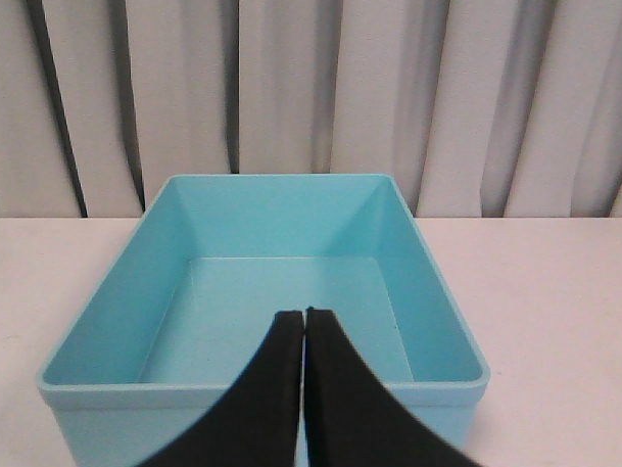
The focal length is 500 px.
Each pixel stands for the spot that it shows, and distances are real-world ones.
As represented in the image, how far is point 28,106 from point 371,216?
426mm

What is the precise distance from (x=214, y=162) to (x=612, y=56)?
479 millimetres

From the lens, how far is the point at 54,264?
561mm

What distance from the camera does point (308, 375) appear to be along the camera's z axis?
95mm

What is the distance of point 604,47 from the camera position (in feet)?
1.799

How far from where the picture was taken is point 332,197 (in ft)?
1.794

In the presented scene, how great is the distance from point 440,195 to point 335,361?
0.601m

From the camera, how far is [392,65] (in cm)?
57.5

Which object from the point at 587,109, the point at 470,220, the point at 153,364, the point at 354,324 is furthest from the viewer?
the point at 470,220

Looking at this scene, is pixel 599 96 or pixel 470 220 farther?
pixel 470 220

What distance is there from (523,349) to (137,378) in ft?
1.080

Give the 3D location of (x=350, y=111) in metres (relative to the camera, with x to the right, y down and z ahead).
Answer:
(0.048, -0.147, 0.603)

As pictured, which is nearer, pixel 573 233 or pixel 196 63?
pixel 196 63

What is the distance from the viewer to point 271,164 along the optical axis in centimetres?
63.4

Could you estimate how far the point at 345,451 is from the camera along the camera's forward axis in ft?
0.213

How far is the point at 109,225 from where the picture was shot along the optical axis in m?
0.646

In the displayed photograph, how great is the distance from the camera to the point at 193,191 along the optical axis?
537mm

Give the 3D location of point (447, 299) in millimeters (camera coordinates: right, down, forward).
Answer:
(89, 43, 327)

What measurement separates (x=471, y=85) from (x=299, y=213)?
0.250 m

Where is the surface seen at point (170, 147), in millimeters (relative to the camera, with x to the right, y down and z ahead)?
(-176, -107, 622)

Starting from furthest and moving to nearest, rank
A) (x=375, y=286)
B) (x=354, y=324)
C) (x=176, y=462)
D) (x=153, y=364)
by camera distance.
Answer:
(x=375, y=286), (x=354, y=324), (x=153, y=364), (x=176, y=462)

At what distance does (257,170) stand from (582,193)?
427mm
